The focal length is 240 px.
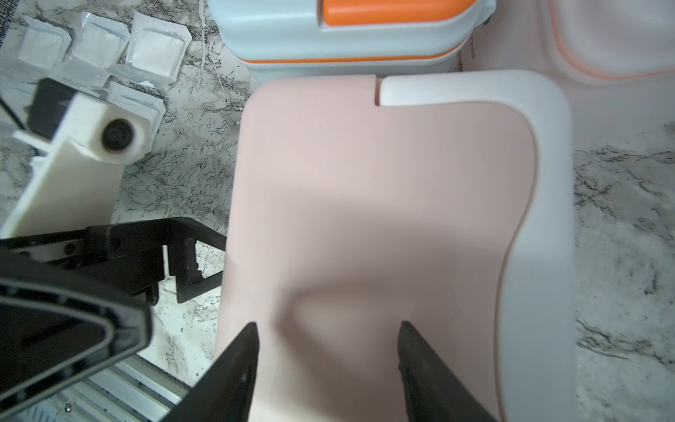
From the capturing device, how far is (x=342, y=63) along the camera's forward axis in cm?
14.0

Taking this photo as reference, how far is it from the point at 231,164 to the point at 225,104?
0.075 meters

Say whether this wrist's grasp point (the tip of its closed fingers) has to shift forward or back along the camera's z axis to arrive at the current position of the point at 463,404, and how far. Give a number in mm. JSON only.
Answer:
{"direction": "back", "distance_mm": 34}

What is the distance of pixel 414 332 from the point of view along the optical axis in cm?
9.1

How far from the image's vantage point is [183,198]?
0.304 meters

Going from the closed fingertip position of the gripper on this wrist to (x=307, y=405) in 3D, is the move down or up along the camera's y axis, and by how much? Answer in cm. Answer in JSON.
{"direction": "down", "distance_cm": 3.0}

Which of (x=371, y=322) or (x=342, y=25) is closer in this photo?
(x=371, y=322)

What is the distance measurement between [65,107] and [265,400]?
171 millimetres

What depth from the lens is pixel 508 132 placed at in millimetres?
98

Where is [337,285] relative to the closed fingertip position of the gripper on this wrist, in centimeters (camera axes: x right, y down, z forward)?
(0.3, -1.7, 1.1)

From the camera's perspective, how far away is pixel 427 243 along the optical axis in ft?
0.331

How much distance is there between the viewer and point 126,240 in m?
0.158

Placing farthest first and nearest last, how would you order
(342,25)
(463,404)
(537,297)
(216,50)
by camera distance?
1. (216,50)
2. (342,25)
3. (537,297)
4. (463,404)

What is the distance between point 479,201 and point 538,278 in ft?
0.110

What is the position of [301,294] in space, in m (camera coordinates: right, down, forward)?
(-0.013, 0.038, 0.108)

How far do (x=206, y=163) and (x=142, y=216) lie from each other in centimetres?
11.2

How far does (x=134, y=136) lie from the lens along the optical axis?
0.141 meters

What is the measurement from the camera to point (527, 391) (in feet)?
0.287

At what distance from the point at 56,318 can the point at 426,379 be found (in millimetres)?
139

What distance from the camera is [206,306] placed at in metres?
0.282

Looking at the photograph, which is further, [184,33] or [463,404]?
[184,33]

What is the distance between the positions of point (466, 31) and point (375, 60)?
0.154ft

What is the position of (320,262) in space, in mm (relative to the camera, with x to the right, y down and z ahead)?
(-4, 25, 108)

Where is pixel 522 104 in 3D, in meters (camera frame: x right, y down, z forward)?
(0.081, -0.039, 0.098)

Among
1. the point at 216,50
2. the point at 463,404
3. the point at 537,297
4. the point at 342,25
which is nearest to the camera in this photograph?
the point at 463,404

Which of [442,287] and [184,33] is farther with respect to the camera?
[184,33]

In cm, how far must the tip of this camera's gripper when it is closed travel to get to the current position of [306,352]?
1.7
